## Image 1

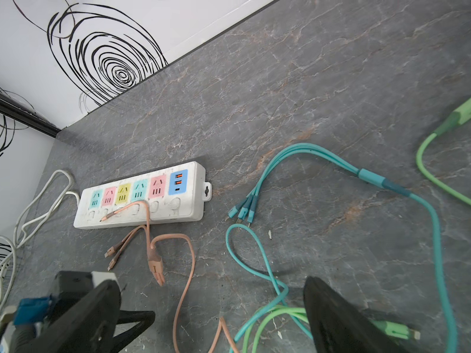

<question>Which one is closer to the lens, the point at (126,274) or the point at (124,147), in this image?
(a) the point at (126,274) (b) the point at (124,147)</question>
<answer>a</answer>
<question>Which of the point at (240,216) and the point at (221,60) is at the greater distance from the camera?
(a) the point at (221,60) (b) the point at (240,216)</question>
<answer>a</answer>
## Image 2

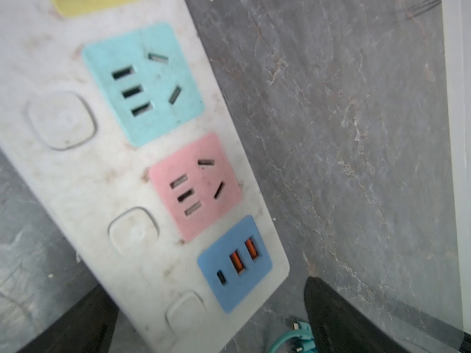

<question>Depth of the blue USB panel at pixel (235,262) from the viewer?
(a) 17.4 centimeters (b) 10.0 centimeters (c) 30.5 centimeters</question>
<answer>b</answer>
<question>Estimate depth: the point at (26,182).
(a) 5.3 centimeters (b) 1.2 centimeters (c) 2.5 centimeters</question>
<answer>a</answer>
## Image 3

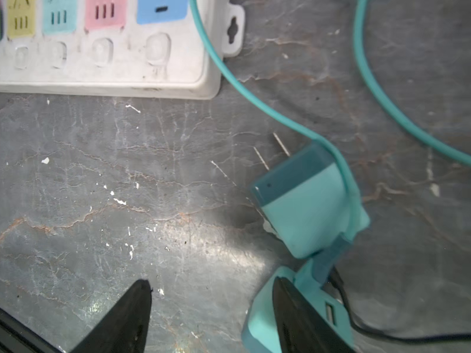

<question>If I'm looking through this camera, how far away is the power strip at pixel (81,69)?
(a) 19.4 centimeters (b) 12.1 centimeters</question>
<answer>b</answer>
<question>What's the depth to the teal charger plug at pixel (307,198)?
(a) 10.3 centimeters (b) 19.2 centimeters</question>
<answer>a</answer>
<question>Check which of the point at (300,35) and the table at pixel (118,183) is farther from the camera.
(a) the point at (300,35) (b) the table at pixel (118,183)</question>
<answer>b</answer>
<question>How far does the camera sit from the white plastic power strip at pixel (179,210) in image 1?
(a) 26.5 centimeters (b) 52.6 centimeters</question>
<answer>a</answer>
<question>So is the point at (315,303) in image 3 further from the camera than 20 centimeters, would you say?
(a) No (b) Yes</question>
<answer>a</answer>
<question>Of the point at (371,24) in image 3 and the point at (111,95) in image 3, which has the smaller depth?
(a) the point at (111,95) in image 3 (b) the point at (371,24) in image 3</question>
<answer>b</answer>
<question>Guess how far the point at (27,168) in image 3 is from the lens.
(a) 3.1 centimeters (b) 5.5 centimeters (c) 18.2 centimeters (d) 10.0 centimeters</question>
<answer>c</answer>
